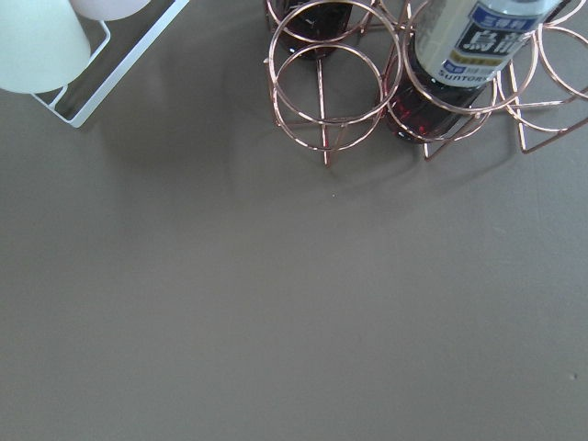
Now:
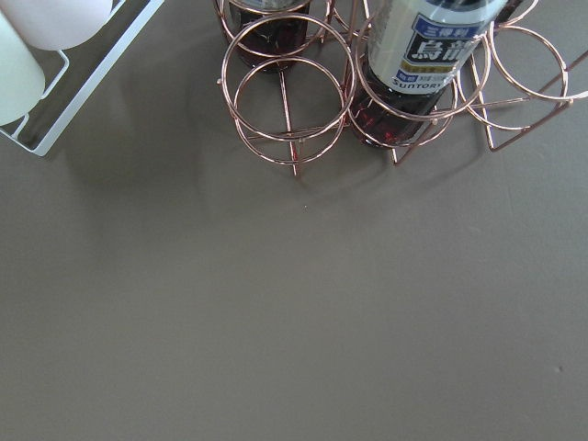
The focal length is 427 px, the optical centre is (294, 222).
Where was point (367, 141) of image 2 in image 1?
[401, 133]
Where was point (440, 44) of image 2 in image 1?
[494, 35]
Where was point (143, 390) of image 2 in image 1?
[162, 365]
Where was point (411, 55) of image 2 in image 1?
[462, 45]
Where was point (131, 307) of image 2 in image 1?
[155, 281]
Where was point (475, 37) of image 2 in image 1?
[528, 31]
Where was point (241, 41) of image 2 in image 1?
[287, 23]
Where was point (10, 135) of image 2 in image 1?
[47, 104]
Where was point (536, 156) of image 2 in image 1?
[567, 161]
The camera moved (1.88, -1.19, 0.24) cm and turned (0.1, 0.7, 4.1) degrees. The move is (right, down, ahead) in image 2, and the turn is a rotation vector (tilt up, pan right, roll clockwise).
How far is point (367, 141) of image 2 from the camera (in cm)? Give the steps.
Same point in image 1: (401, 133)
Lens distortion: small
Corrected for the turn = (401, 133) rotated by (-0.1, -0.7, -4.1) degrees = (389, 127)
Shift in x = 389 − 367 = 22 px
Pixels from centre = 389 − 294 = 95 px
Depth = (focal length × move right − pixels from centre × move ahead) / shift = (427 × 1.88 − 95 × 0.24) / 22 = (802.76 − 22.8) / 22 = 779.96 / 22 = 35.5 cm
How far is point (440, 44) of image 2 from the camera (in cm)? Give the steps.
Same point in image 1: (494, 35)
Lens distortion: small
Corrected for the turn = (494, 35) rotated by (-0.1, -0.7, -4.1) degrees = (474, 23)
Shift in x = 474 − 440 = 34 px
Pixels from centre = 474 − 294 = 180 px
Depth = (focal length × move right − pixels from centre × move ahead) / shift = (427 × 1.88 − 180 × 0.24) / 34 = (802.76 − 43.2) / 34 = 759.56 / 34 = 22.3 cm
